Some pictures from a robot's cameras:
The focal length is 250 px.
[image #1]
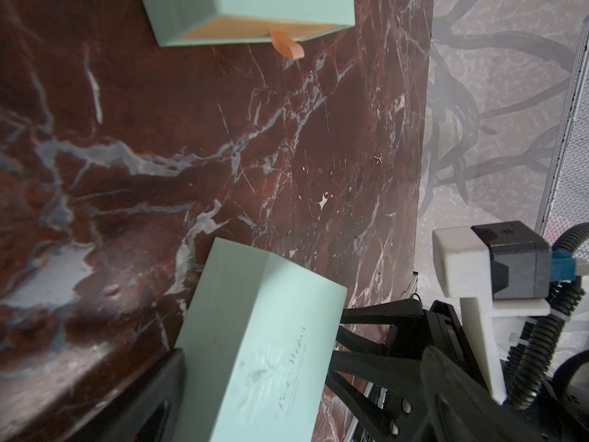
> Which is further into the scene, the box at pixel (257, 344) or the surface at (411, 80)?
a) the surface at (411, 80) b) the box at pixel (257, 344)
a)
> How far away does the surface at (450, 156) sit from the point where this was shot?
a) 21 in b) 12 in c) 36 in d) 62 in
a)
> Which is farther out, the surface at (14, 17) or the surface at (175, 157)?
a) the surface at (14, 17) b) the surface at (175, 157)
b)
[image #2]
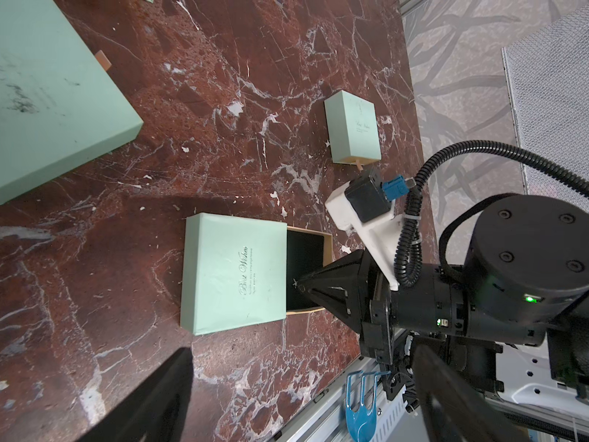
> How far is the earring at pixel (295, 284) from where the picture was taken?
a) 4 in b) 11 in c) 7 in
b)
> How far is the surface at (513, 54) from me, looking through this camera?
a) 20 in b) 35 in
a)
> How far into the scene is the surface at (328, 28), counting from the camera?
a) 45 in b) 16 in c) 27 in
b)
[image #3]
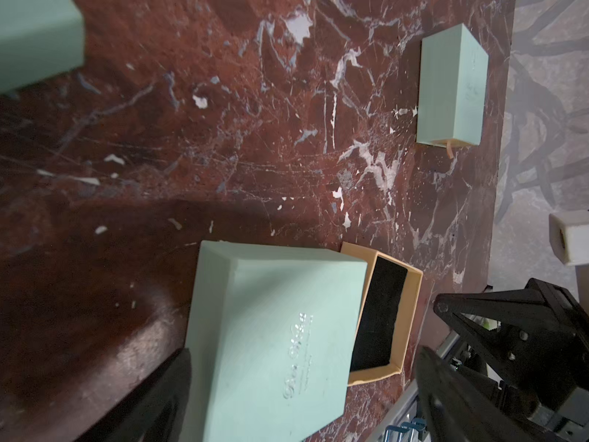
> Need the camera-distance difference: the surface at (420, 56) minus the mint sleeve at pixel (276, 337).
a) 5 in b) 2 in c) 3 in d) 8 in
a)
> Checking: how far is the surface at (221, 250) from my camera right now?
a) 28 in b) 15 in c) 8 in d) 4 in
d)
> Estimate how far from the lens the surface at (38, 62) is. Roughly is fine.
3 in.
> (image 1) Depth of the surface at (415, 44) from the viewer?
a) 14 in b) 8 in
a)
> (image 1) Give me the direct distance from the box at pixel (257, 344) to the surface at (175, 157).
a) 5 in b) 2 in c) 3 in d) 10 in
c)
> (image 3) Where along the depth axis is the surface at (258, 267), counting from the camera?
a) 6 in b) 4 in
b)
